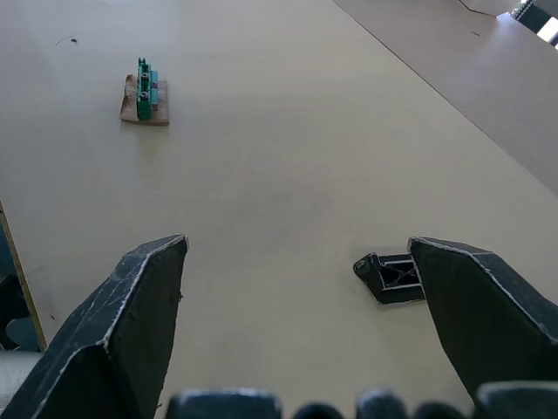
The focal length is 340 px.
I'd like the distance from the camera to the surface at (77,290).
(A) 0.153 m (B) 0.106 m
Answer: A
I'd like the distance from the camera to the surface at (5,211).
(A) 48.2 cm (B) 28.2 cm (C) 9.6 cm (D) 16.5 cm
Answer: D
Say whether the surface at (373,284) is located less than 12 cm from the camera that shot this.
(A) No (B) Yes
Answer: A
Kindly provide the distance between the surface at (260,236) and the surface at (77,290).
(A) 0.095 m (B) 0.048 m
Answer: A
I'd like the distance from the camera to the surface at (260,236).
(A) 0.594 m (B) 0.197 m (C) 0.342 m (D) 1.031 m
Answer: B
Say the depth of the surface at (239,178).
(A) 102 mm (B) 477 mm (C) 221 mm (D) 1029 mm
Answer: C
